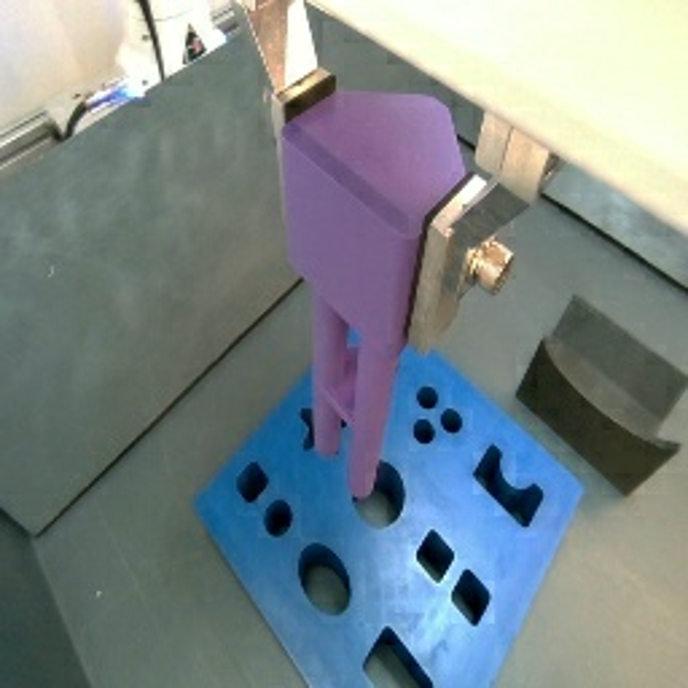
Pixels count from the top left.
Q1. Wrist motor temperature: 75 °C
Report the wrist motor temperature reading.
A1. The wrist motor temperature is 75 °C.

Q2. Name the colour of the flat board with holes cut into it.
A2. Blue

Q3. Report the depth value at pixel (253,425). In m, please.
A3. 0.427 metres

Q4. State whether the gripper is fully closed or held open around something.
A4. Held open around an object

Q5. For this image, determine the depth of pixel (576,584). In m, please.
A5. 0.354 metres

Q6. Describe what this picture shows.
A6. A gripper holds a purple part with long prongs above a blue board with holes of various shapes, with a dark block with a curved cut-out lying nearby on a grey surface.

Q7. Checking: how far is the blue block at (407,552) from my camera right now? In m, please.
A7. 0.321 metres

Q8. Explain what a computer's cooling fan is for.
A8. A cooling fan moves air through the computer to carry heat away from its parts.

